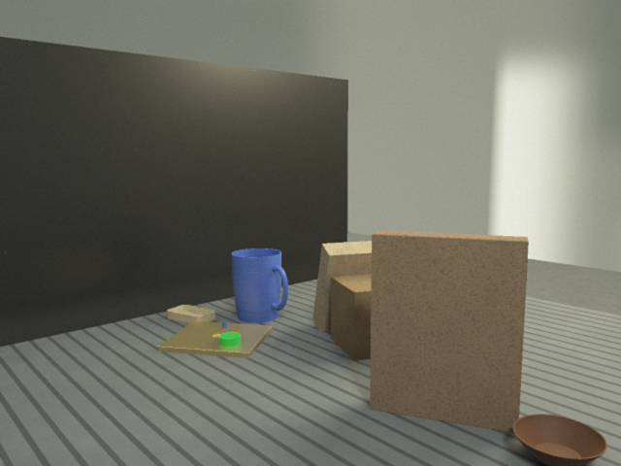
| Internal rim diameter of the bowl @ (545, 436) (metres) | 0.08 |
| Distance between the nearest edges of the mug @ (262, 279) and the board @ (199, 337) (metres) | 0.03 |
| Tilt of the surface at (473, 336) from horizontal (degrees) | 90 |
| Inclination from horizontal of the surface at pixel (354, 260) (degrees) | 69 |
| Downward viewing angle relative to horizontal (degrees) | 8 |
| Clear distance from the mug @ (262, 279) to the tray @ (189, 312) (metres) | 0.04 |
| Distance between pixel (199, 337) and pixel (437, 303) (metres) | 0.45 |
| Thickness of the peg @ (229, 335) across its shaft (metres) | 0.03 |
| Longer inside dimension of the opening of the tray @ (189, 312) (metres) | 0.08 |
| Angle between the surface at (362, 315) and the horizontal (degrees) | 90 |
